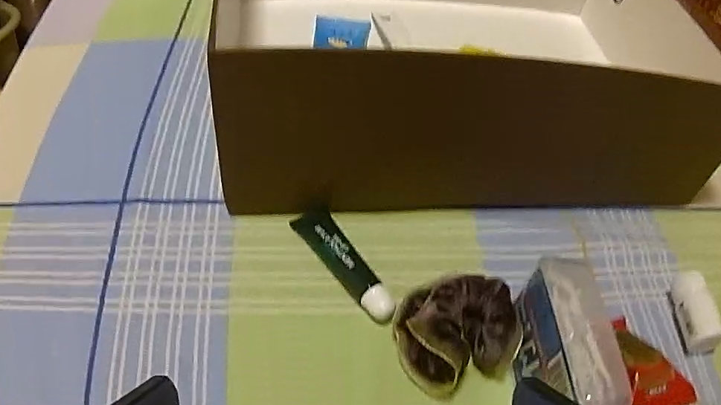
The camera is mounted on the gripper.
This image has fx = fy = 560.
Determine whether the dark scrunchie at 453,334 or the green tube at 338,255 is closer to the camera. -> The dark scrunchie.
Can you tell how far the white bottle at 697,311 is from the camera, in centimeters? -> Around 28.7 centimeters.
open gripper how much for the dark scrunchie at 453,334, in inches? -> Around 2.5 inches.
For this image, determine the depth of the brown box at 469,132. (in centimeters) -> Around 28.4 centimeters.
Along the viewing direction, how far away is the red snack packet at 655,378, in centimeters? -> Around 24.8 centimeters.
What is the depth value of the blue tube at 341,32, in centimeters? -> Around 41.9 centimeters.
